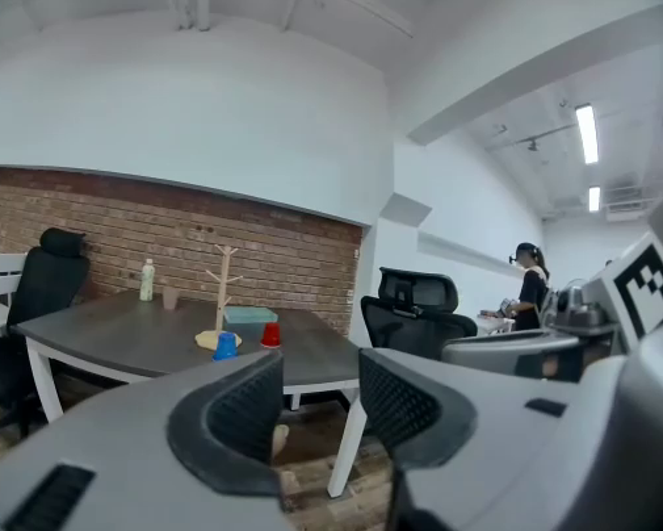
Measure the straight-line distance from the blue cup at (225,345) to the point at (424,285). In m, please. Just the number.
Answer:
0.70
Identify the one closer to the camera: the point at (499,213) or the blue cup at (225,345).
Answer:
blue cup at (225,345)
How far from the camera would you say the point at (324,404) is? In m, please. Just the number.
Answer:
1.40
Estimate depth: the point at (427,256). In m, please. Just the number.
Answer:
1.83
